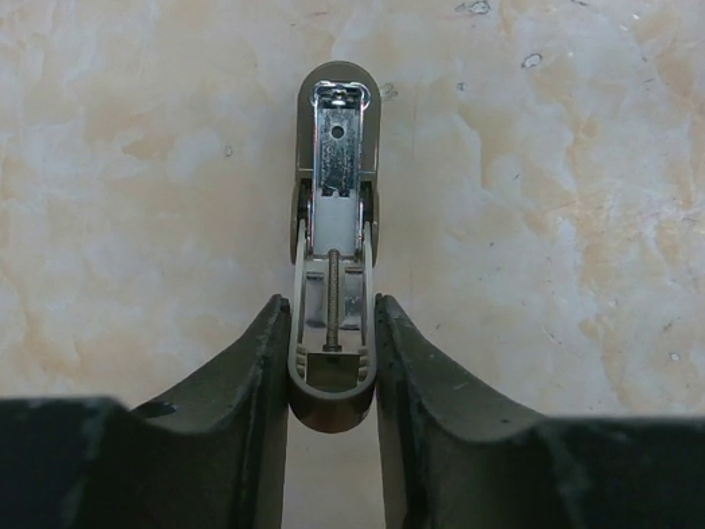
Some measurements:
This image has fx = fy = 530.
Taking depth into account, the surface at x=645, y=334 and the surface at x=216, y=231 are fifteen centimetres apart.
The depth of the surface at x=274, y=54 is eighteen centimetres.
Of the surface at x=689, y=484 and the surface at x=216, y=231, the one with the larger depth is the surface at x=216, y=231.
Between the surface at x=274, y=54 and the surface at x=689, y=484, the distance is eighteen centimetres.
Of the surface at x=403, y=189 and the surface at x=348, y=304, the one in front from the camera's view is the surface at x=348, y=304.
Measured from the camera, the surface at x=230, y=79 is nineteen centimetres away.
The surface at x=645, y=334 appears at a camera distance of seventeen centimetres.
